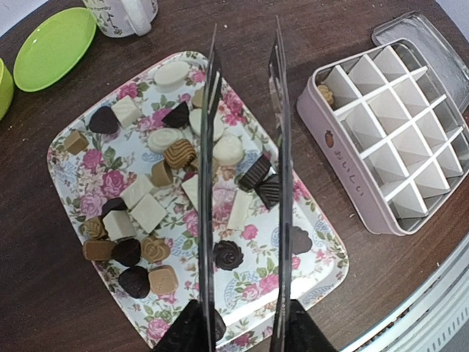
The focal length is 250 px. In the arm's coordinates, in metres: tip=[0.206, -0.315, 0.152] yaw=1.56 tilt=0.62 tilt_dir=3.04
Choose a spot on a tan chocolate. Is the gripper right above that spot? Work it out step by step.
Tan chocolate: at (163, 279)
Where the gripper would land: (234, 268)
Error right in the image ≈ -0.066 m
Error up in the image ≈ -0.014 m
Image right, in the arm's axes = (cos(yaw), sin(yaw)) = (cos(1.56), sin(1.56)) = (0.011, 1.000)
Image up, in the arm's axes = (-sin(yaw), cos(yaw)) = (-1.000, 0.011)
Move = error right · image right + error up · image up = -0.066 · (0.011, 1.000) + (-0.014) · (-1.000, 0.011) = (0.013, -0.066) m
Target = tip + move = (0.206, -0.315) + (0.013, -0.066) = (0.219, -0.381) m
Distance to move = √(0.013² + (-0.066)²) = 0.067 m
Lined up (within 0.02 m)? 0.067 ≥ 0.02, so no
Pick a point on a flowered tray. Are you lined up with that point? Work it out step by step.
Flowered tray: at (91, 177)
Where the gripper would land: (234, 268)
Error right in the image ≈ -0.155 m
Error up in the image ≈ 0.083 m
Image right, in the arm's axes = (cos(yaw), sin(yaw)) = (cos(1.56), sin(1.56)) = (0.011, 1.000)
Image up, in the arm's axes = (-sin(yaw), cos(yaw)) = (-1.000, 0.011)
Move = error right · image right + error up · image up = -0.155 · (0.011, 1.000) + 0.083 · (-1.000, 0.011) = (-0.085, -0.154) m
Target = tip + move = (0.206, -0.315) + (-0.085, -0.154) = (0.121, -0.469) m
Distance to move = √((-0.085)² + (-0.154)²) = 0.176 m
Lined up (within 0.02 m)? 0.176 ≥ 0.02, so no
